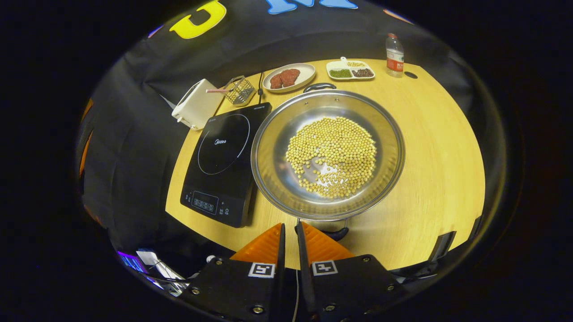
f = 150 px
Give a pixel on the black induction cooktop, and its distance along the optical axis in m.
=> [224, 156], 0.325 m
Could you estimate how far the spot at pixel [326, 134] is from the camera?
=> approx. 0.289 m
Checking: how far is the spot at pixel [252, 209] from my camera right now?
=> approx. 0.300 m
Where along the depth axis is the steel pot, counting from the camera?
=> approx. 0.272 m
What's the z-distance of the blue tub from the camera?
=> The camera can't see the blue tub from here.
